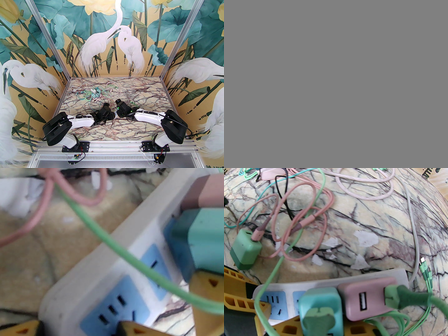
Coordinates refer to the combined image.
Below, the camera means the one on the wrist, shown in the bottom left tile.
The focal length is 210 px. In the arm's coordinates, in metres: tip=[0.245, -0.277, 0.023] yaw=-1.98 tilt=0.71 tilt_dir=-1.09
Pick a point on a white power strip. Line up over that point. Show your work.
White power strip: at (62, 310)
Spot straight below the gripper: (70, 322)
Gap right in the picture ≈ -0.008 m
Gap up in the picture ≈ 0.010 m
Picture right, in the arm's axes = (cos(yaw), sin(yaw)) = (cos(-1.98), sin(-1.98)) = (-0.398, -0.917)
Picture up, in the arm's axes = (-sin(yaw), cos(yaw)) = (0.917, -0.398)
Move = gap right × picture right + gap up × picture up = -0.008 × (-0.398, -0.917) + 0.010 × (0.917, -0.398) = (0.012, 0.003) m
Target = tip + move = (0.245, -0.277) + (0.012, 0.003) = (0.257, -0.274) m
Length of the move = √(0.012² + 0.003²) = 0.012 m
Lined up before moving (within 0.02 m)? 0.012 < 0.02, so yes
